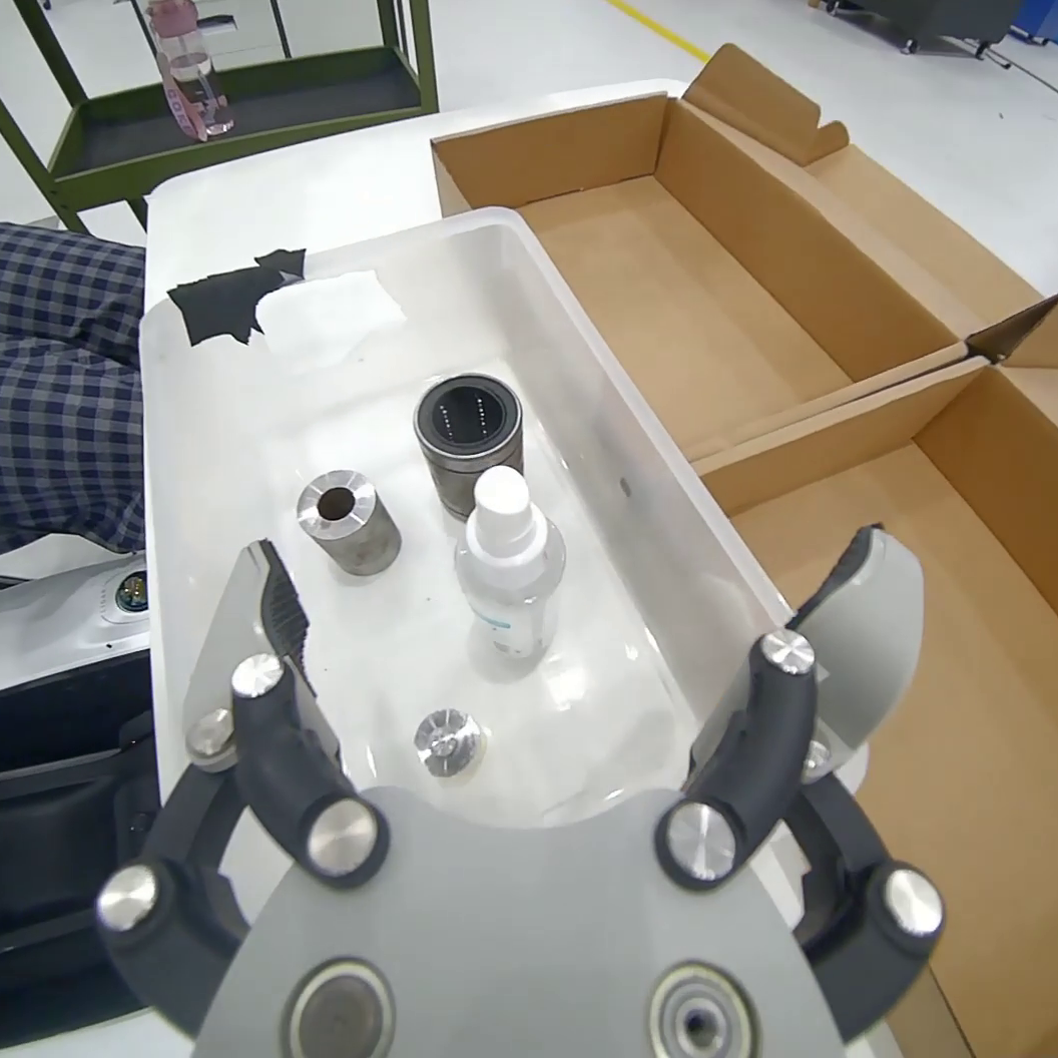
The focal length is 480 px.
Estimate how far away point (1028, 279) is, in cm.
125.6
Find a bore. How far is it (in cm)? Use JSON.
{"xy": [338, 503], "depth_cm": 22.9}
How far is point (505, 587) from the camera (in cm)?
15.3
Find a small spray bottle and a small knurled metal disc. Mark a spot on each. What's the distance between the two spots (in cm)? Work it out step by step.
Small spray bottle: at (509, 573), depth ≈ 14.8 cm
Small knurled metal disc: at (451, 742), depth ≈ 18.7 cm
Difference across the image ≈ 7.7 cm
Depth difference = 18.7 - 14.8 = 3.9 cm
Distance = sqrt(difference across the image^2 + depth difference^2) = sqrt(7.7^2 + 3.9^2) = 8.6 cm
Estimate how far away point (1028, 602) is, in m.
0.25
